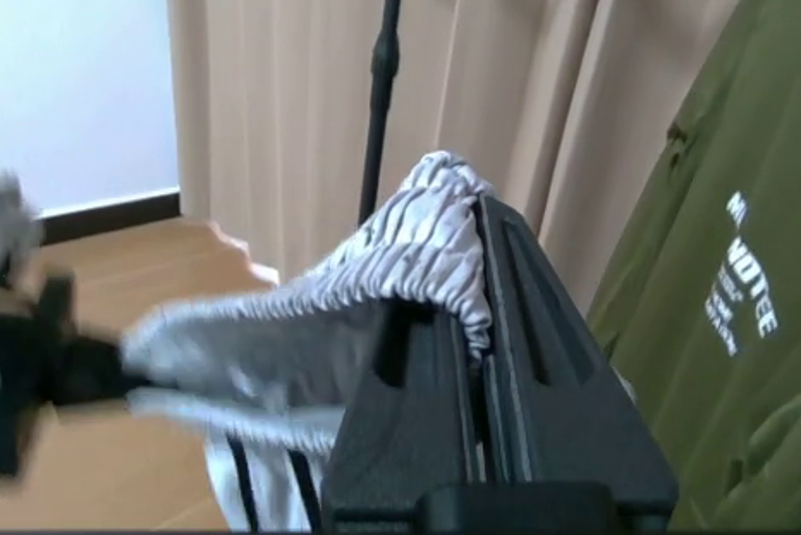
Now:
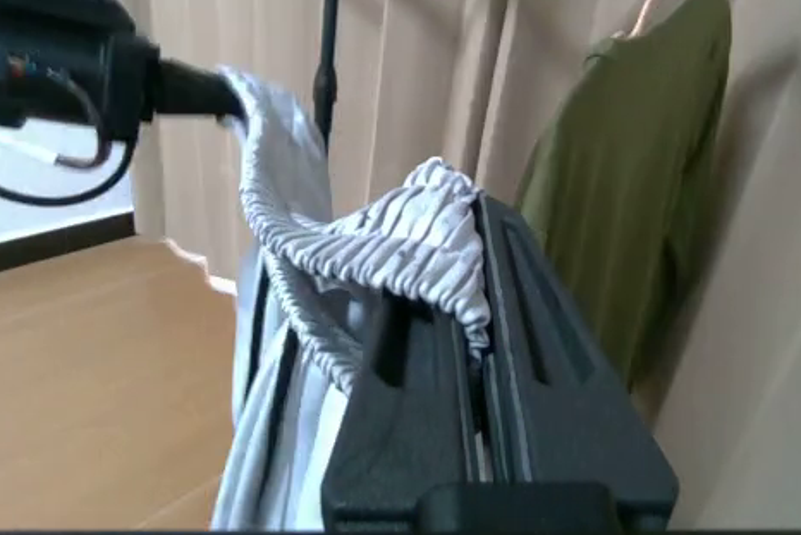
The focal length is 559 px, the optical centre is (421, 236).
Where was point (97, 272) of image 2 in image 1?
[140, 252]
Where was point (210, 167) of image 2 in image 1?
[259, 149]
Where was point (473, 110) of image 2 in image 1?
[554, 97]
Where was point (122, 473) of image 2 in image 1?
[149, 466]
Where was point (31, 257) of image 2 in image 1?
[78, 232]
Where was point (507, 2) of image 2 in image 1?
out of view
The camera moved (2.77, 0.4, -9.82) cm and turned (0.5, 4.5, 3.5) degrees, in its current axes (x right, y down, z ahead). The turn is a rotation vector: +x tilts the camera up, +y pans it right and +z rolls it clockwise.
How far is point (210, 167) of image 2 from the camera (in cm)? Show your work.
Same point in image 1: (259, 149)
Lens distortion: small
Corrected for the turn = (259, 149) rotated by (-0.5, -4.5, -3.5) degrees = (205, 163)
Shift in x = 205 − 210 = -5 px, too small to triangulate
Depth ≈ 130.4 cm
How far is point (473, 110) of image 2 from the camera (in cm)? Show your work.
Same point in image 1: (554, 97)
Lens distortion: small
Corrected for the turn = (554, 97) rotated by (-0.5, -4.5, -3.5) degrees = (500, 98)
Shift in x = 500 − 473 = 27 px
Pixels from centre = 500 − 421 = 79 px
Depth = (focal length × move right − pixels from centre × move ahead) ÷ shift = (559 × 2.77 − 79 × (-9.82)) ÷ 27 = (1548.43 − (-775.78)) ÷ 27 = 2324.21 ÷ 27 = 86.1 cm
